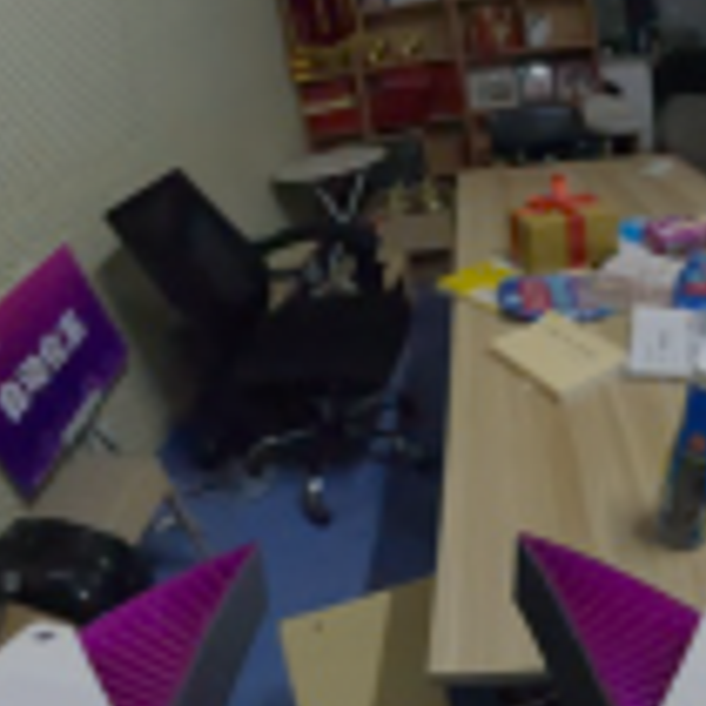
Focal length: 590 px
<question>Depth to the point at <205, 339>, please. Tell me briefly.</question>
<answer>1.56 m, roughly.</answer>
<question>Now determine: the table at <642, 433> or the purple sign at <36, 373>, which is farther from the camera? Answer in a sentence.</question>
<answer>I'd go with the purple sign.</answer>
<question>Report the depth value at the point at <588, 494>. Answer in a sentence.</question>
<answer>That's 0.64 m.</answer>
